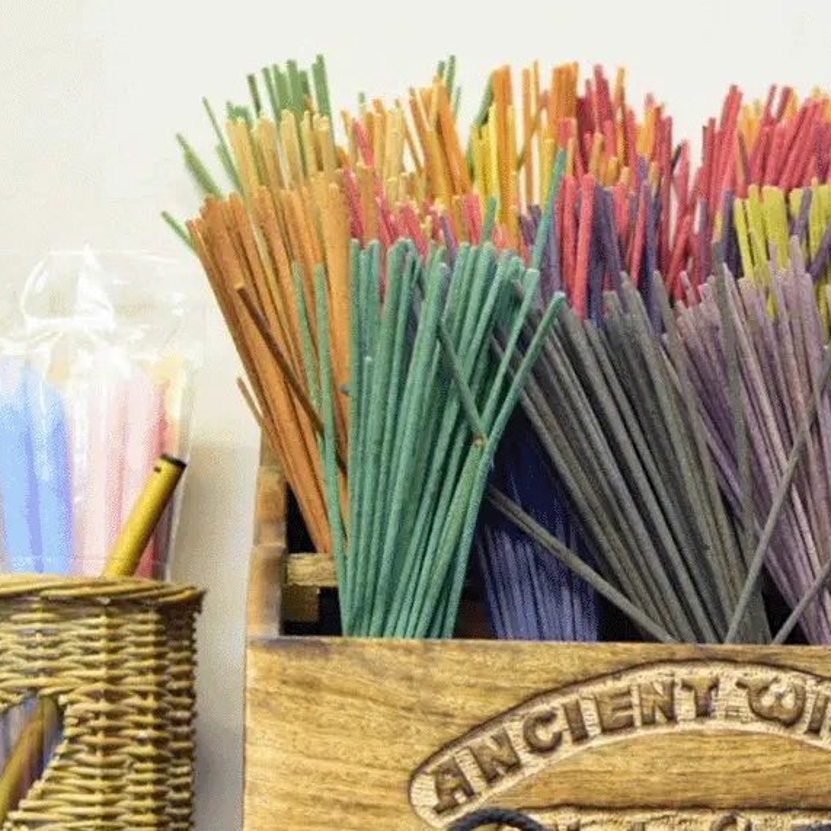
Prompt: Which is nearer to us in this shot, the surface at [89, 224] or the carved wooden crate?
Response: carved wooden crate

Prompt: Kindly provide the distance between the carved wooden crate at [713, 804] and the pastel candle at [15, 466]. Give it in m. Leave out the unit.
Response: 0.285

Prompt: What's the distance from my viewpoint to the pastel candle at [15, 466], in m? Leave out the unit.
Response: 1.090

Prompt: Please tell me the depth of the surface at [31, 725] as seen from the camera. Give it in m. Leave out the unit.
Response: 1.062

